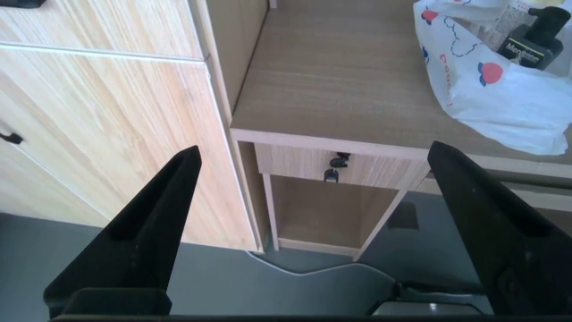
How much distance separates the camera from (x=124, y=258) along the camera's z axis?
0.251 ft

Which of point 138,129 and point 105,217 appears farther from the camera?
point 105,217

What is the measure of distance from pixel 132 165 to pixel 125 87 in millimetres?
229

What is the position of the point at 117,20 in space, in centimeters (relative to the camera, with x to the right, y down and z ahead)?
(-17.9, -16.0, 31.7)

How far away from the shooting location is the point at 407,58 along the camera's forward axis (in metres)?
0.524

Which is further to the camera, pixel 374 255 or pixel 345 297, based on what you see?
pixel 374 255

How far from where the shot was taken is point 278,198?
810 millimetres

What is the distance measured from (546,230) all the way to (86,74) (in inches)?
18.78

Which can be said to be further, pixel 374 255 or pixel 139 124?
pixel 374 255

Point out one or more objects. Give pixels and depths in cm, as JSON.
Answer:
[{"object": "bag", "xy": [483, 85], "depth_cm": 36.8}]

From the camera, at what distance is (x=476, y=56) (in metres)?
0.369

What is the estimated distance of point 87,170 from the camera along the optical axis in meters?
0.632

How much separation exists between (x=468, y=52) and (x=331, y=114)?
19.4 centimetres

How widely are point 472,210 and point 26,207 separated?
123.6 centimetres

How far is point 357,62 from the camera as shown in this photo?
1.700 feet

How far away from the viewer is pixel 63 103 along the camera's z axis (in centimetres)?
45.0

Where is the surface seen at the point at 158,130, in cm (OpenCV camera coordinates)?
(-20.1, -6.1, 47.6)

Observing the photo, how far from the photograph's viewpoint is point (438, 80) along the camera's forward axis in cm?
42.7
